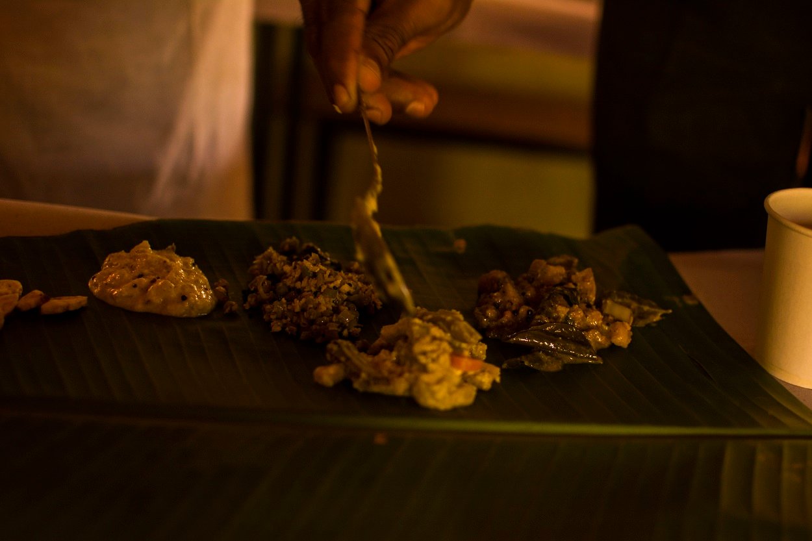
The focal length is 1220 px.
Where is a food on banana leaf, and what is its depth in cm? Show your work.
Pixel: (558, 314)
Edge pixels: (475, 307), (668, 312)
Span in the image = √((668 - 475)² + (312 - 307)²) = 193 px
Real span ≈ 10.0 cm
Distance = focal length × real span / span in the image = 1220 × 10.0 / 193 = 63.2 cm
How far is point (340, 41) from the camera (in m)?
0.63
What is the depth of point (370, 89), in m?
0.64
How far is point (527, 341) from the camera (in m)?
0.61
